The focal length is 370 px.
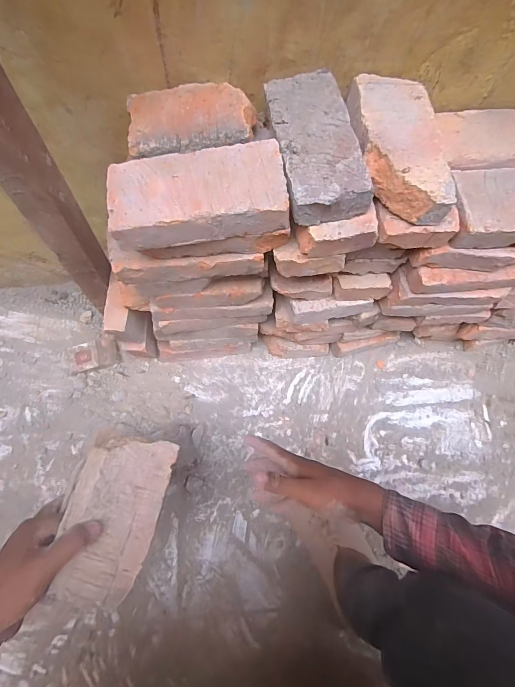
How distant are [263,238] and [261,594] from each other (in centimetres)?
57.2

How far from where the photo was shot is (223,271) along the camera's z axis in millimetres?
464

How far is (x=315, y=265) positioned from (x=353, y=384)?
0.378 metres

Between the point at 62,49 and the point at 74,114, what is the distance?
7.8cm

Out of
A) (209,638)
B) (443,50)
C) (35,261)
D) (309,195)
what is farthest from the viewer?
(35,261)

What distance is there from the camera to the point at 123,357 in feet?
2.502

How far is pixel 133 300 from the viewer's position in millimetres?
564

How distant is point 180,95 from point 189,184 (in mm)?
127

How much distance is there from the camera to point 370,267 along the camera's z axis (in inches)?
19.95

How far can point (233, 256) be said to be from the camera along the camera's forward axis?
0.446 m

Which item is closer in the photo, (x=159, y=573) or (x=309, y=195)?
(x=309, y=195)

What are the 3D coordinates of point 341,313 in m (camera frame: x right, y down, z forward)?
(0.133, -0.051, 0.586)

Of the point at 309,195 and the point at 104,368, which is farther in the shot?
the point at 104,368

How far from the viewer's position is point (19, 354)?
76.2 centimetres

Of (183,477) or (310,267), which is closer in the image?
(310,267)

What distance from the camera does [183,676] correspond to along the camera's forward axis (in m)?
0.592

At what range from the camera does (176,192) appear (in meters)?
0.369

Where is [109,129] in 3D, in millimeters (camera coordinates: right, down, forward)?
(-194, -282, 463)

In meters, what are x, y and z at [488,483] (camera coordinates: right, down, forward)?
(0.428, 0.257, 0.707)

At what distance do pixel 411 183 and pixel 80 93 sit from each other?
399 mm

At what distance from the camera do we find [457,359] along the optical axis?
795 millimetres

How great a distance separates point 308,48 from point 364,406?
1.985 ft

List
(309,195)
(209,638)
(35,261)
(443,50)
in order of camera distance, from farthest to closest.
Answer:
1. (35,261)
2. (209,638)
3. (443,50)
4. (309,195)
